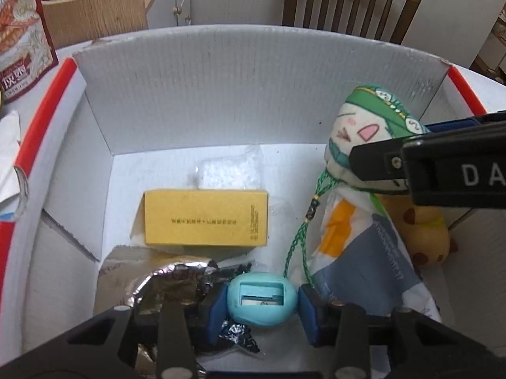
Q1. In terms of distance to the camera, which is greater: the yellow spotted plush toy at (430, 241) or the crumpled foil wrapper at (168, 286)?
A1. the yellow spotted plush toy

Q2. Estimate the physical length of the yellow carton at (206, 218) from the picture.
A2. 7.0cm

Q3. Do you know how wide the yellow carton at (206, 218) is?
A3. 3.1cm

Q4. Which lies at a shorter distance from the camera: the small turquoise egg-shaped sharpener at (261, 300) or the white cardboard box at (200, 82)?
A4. the small turquoise egg-shaped sharpener

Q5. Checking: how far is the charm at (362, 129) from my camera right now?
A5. 14.6cm

